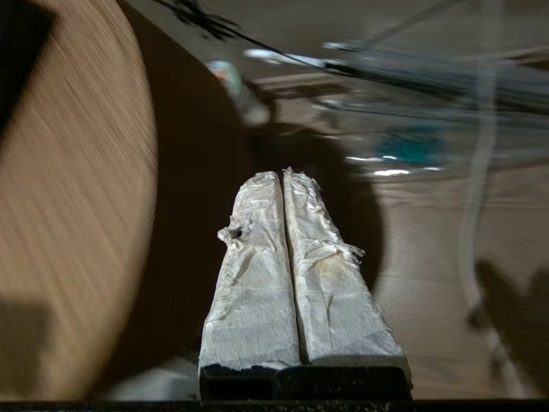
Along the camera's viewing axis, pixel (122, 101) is 24.7 centimeters out.
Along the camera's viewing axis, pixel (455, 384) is 71.1 centimeters out.
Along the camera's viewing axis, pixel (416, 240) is 72.9 centimeters out.
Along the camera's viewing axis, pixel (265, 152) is 84.7 centimeters out.
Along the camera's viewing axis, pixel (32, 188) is 27.2 centimeters out.
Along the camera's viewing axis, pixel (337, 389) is 6.4 centimeters out.
